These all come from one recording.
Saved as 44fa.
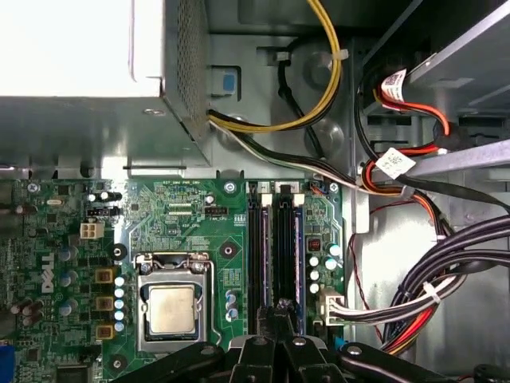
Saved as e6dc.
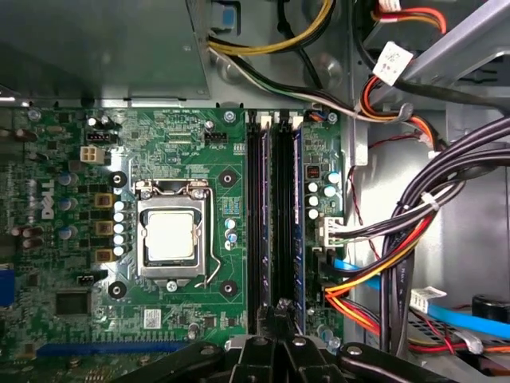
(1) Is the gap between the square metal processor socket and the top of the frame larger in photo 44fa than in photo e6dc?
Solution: yes
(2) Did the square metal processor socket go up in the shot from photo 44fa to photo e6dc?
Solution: yes
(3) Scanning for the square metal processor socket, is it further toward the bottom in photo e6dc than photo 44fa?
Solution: no
